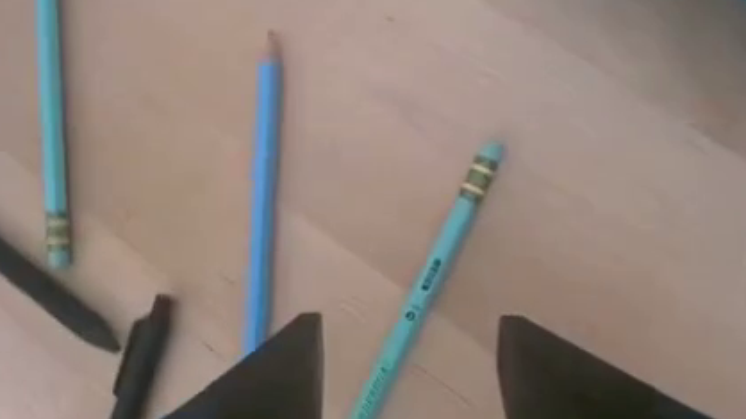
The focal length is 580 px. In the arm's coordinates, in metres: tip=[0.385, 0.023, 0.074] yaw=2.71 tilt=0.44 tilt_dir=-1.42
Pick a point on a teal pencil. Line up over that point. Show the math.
Teal pencil: pixel (427, 287)
Going straight down, the gripper lands at: (466, 299)
Offset right in the image ~ -0.013 m
Offset up in the image ~ 0.004 m
Image right, in the arm's axes = (cos(yaw), sin(yaw)) = (cos(2.71), sin(2.71)) = (-0.908, 0.418)
Image up, in the arm's axes = (-sin(yaw), cos(yaw)) = (-0.418, -0.908)
Move = offset right * image right + offset up * image up = -0.013 * (-0.908, 0.418) + 0.004 * (-0.418, -0.908) = (0.010, -0.009) m
New position = tip + move = (0.385, 0.023) + (0.010, -0.009) = (0.395, 0.014) m
Distance to move = sqrt(0.010**2 + (-0.009)**2) = 0.013 m
Lined up before moving (within 0.02 m)? 0.013 < 0.02, so yes
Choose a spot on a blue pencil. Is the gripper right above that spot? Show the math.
Blue pencil: pixel (261, 191)
Going straight down, the gripper lands at: (466, 299)
Offset right in the image ~ -0.070 m
Offset up in the image ~ 0.036 m
Image right, in the arm's axes = (cos(yaw), sin(yaw)) = (cos(2.71), sin(2.71)) = (-0.908, 0.418)
Image up, in the arm's axes = (-sin(yaw), cos(yaw)) = (-0.418, -0.908)
Move = offset right * image right + offset up * image up = -0.070 * (-0.908, 0.418) + 0.036 * (-0.418, -0.908) = (0.049, -0.062) m
New position = tip + move = (0.385, 0.023) + (0.049, -0.062) = (0.434, -0.039) m
Distance to move = sqrt(0.049**2 + (-0.062)**2) = 0.079 m
Lined up (within 0.02 m)? 0.079 >= 0.02, so no
